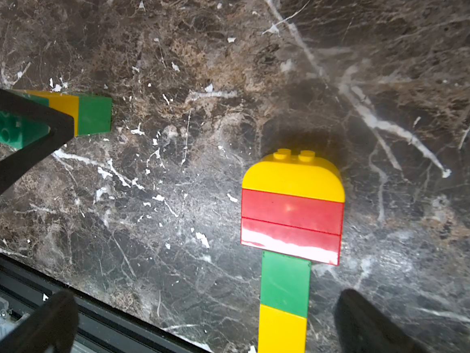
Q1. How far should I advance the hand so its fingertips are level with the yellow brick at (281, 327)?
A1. 5.5 cm

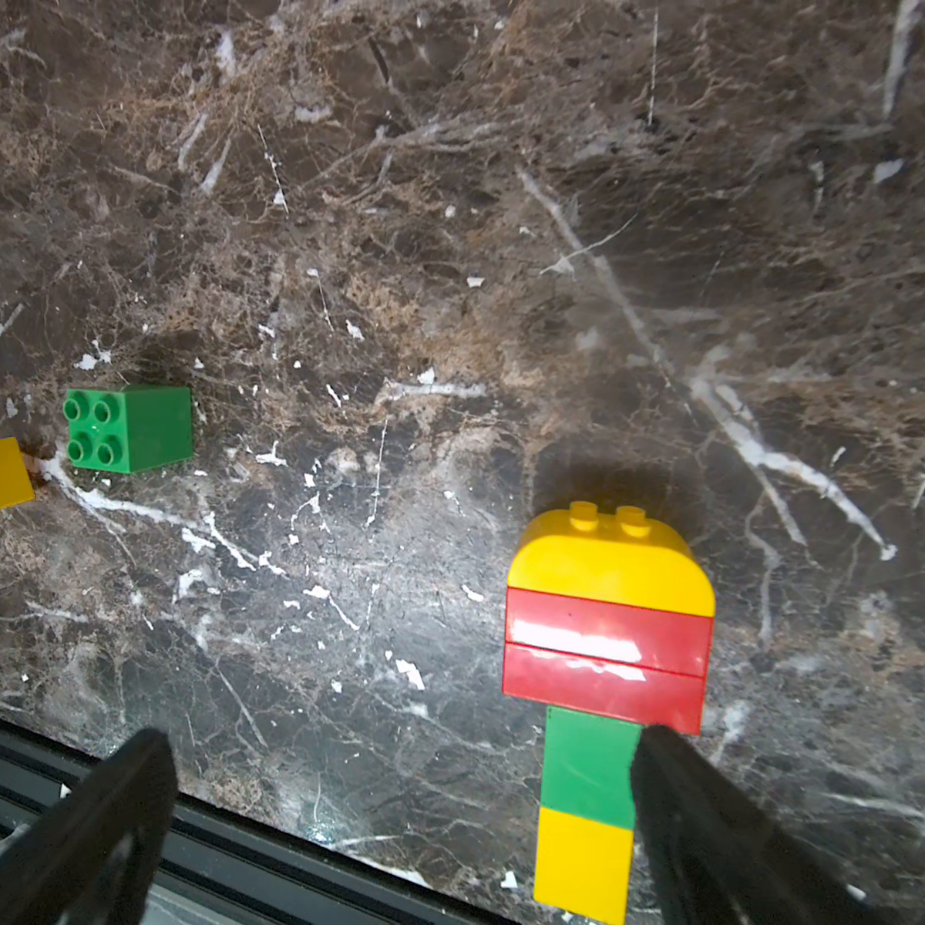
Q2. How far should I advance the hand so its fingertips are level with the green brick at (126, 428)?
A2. 13.2 cm

